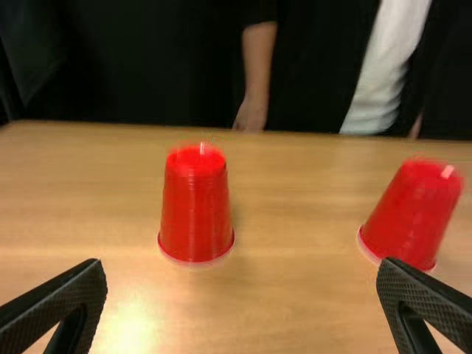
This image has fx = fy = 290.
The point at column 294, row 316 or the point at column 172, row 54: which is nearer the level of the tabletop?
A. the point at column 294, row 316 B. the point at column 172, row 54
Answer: A
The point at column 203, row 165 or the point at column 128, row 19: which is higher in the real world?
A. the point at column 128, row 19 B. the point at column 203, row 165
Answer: A
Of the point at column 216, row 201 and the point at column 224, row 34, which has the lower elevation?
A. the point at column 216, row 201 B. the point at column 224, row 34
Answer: A
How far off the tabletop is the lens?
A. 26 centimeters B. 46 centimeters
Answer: A
